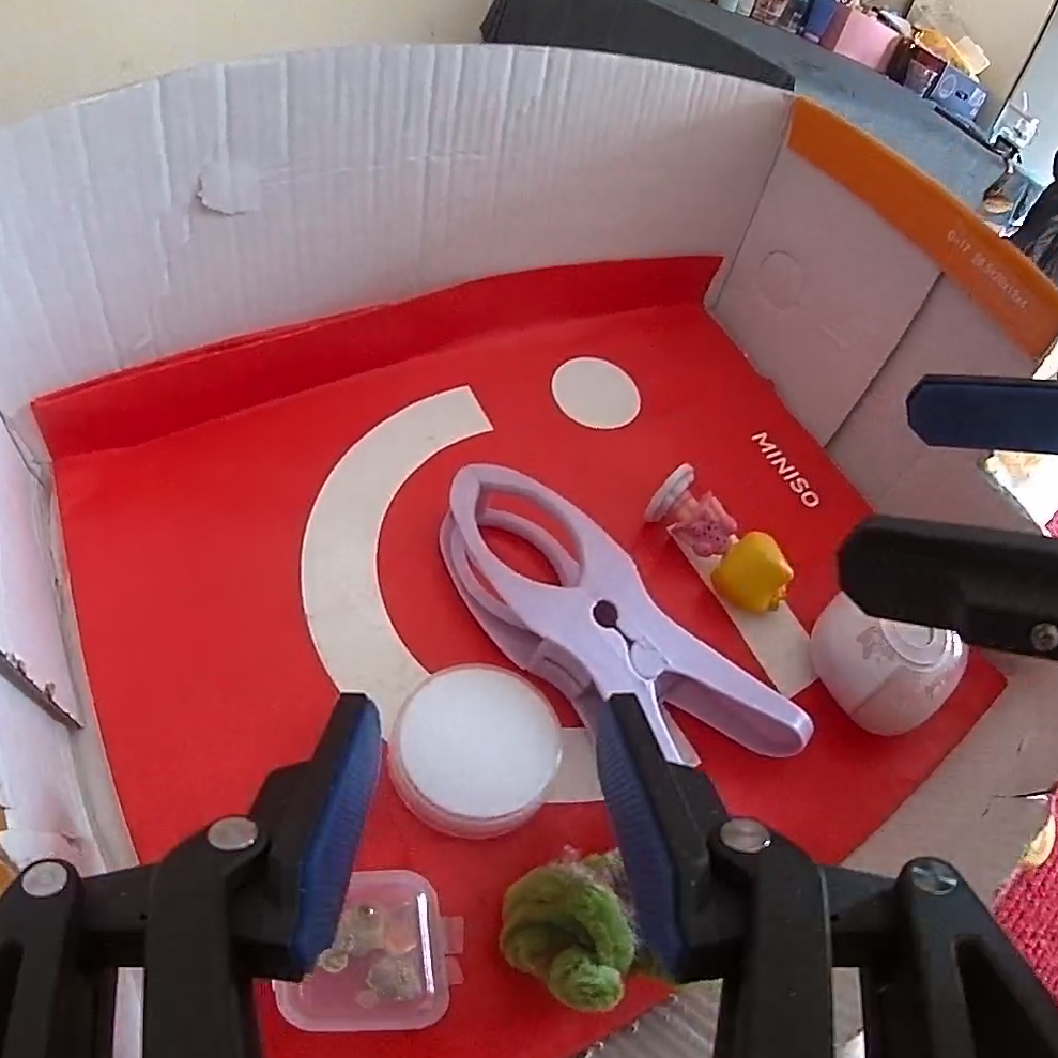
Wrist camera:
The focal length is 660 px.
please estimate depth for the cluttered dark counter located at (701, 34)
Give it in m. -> The depth is 0.612m.
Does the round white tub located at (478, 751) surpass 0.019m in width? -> yes
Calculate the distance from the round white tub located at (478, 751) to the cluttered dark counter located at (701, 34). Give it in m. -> Looks like 0.882m.
